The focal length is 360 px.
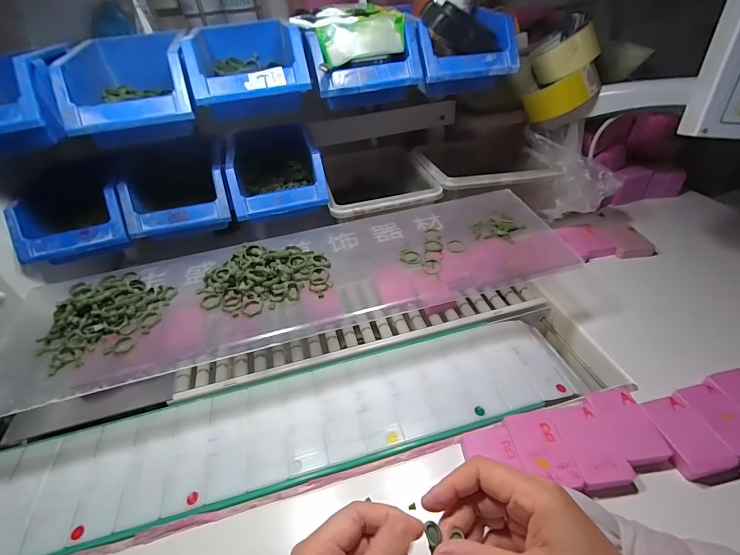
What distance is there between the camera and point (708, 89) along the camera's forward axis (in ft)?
1.251

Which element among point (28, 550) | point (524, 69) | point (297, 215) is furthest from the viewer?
point (297, 215)

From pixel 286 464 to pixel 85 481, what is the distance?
190 mm

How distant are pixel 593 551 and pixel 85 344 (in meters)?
0.431

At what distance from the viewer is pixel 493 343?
17.33 inches

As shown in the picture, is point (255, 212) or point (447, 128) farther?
point (447, 128)

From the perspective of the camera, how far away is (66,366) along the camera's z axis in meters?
0.337

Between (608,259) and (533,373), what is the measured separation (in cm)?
26.1

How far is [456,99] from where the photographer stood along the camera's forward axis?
0.614 metres

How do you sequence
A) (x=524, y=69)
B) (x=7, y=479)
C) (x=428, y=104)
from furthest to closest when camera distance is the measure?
(x=428, y=104) → (x=524, y=69) → (x=7, y=479)

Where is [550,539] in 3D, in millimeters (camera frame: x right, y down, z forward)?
(101, 147, 204)

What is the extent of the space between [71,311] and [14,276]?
155 mm

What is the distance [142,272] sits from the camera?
1.410 ft

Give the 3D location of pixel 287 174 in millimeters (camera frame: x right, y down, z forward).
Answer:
(-121, -151, 532)

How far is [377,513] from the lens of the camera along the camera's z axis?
0.802 ft

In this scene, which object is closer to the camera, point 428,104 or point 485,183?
point 485,183

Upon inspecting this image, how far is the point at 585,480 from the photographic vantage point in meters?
0.310

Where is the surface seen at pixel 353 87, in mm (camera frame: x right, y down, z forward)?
(-19, -215, 411)

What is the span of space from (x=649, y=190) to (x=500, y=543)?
69.2 centimetres

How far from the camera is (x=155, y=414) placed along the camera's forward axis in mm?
398

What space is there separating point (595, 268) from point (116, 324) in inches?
23.88

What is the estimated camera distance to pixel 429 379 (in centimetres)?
40.5

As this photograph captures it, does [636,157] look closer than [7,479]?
No
